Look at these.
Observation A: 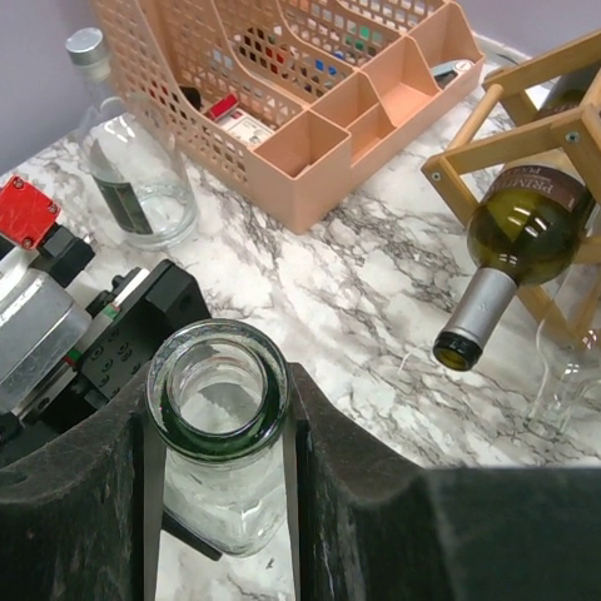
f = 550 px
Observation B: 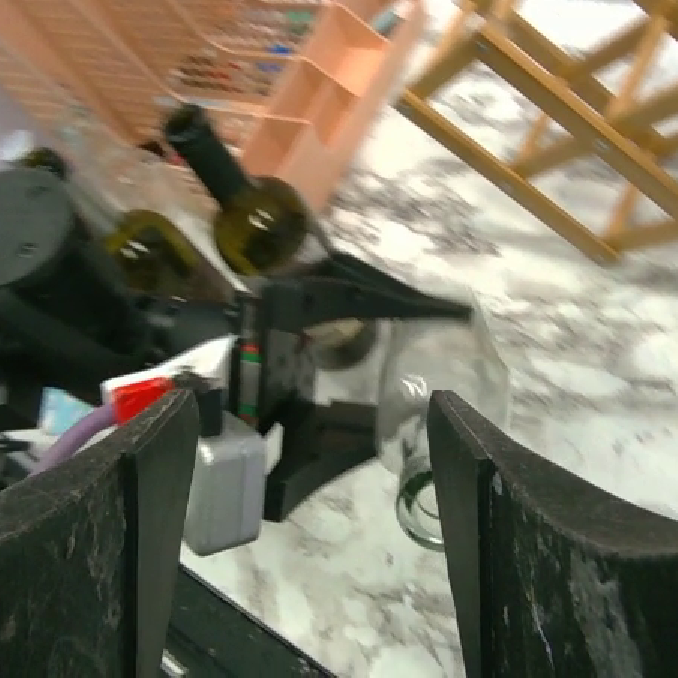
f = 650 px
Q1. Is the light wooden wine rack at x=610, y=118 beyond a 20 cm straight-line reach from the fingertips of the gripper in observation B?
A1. yes

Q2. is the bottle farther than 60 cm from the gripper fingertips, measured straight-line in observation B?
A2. no

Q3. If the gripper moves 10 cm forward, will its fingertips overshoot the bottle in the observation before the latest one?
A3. no

